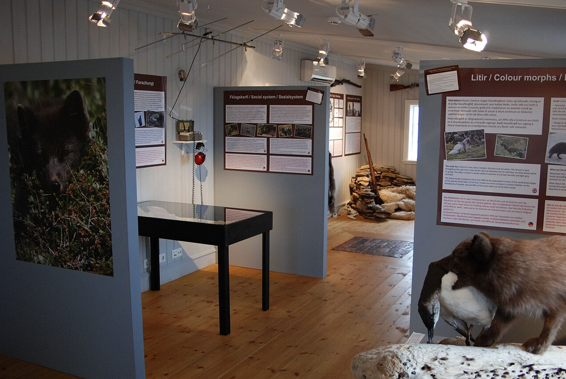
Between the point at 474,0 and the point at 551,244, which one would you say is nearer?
the point at 551,244

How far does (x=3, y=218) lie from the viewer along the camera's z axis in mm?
3615

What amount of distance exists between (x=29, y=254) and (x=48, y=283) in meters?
0.23

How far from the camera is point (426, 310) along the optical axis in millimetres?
1763

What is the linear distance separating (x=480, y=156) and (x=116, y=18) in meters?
3.39

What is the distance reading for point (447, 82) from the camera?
115 inches

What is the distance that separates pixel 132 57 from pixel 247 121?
141 centimetres

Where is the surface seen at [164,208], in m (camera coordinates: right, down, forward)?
(-1.06, 0.18, 4.85)

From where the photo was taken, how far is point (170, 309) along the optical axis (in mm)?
4683

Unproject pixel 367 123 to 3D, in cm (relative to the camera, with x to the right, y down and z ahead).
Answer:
(173, -136, 1093)

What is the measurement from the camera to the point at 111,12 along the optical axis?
387 cm

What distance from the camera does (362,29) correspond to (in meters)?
3.94

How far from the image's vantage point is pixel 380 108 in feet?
35.2

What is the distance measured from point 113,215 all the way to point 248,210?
6.05 ft

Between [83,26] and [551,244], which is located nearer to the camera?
[551,244]

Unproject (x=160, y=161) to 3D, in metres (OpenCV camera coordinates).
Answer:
(-1.17, -0.27, 5.18)

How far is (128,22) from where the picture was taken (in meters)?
4.87

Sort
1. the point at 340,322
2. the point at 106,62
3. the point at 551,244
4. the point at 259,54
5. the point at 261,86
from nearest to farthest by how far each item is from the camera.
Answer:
the point at 551,244
the point at 106,62
the point at 340,322
the point at 261,86
the point at 259,54

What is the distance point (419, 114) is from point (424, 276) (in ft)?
3.12

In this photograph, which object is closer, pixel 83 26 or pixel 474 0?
pixel 474 0

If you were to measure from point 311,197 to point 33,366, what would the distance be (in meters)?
3.00

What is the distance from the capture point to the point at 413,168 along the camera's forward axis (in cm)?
1055

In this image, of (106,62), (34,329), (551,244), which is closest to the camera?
(551,244)
